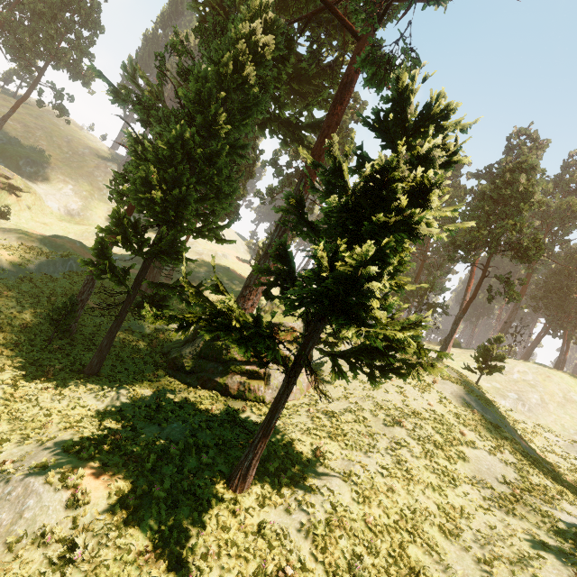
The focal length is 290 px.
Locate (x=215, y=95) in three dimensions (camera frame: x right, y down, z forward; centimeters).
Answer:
(-403, -1073, 1600)

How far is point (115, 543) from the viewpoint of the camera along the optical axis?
26.1ft

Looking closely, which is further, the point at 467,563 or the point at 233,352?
the point at 233,352

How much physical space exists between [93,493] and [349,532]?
27.9 feet

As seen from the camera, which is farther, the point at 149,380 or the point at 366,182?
the point at 149,380

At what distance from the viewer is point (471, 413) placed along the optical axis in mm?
19531

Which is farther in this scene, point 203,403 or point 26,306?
point 26,306

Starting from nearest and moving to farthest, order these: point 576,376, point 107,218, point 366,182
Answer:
point 366,182, point 576,376, point 107,218

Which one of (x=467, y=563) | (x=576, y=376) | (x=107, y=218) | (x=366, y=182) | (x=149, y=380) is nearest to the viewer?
(x=366, y=182)

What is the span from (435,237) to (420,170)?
6.55ft

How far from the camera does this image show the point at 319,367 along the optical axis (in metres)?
23.7

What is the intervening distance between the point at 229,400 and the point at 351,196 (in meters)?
14.2

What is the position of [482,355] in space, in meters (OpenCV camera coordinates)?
(19.61, 6.78, 29.12)

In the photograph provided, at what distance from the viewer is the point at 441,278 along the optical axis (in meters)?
69.7

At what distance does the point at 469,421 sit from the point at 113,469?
64.9 feet

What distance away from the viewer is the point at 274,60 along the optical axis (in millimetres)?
23250

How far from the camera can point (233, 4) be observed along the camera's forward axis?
20.8 meters

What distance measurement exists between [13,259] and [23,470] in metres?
25.0

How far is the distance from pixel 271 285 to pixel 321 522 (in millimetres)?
8685

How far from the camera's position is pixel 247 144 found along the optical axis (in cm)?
1848

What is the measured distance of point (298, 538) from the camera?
945 centimetres

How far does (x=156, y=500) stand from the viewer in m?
9.24

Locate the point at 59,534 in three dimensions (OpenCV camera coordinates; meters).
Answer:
(-6.28, 6.75, 7.93)
